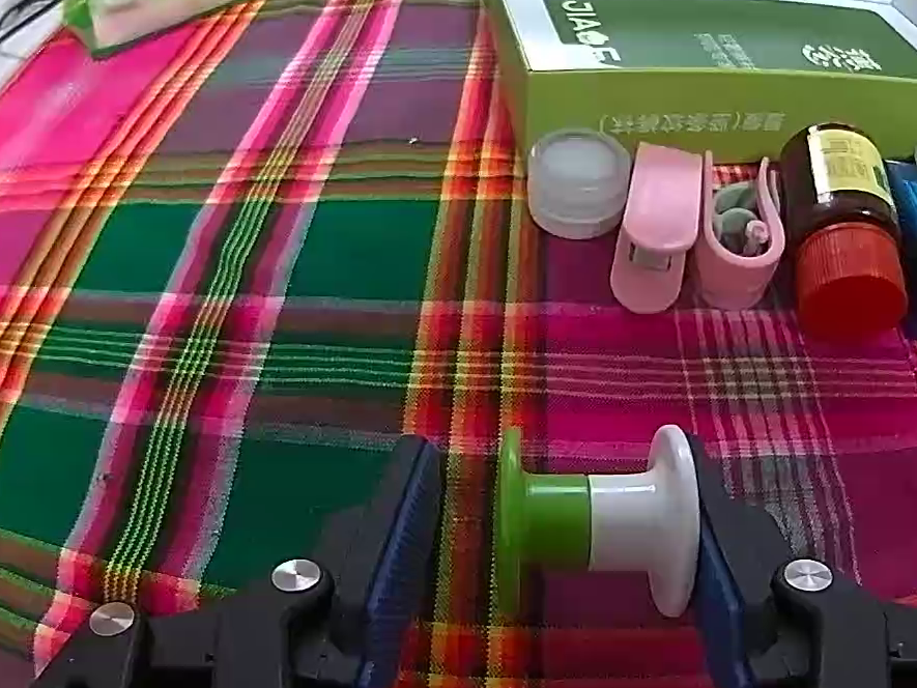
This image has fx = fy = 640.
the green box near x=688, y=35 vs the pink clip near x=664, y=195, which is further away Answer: green box
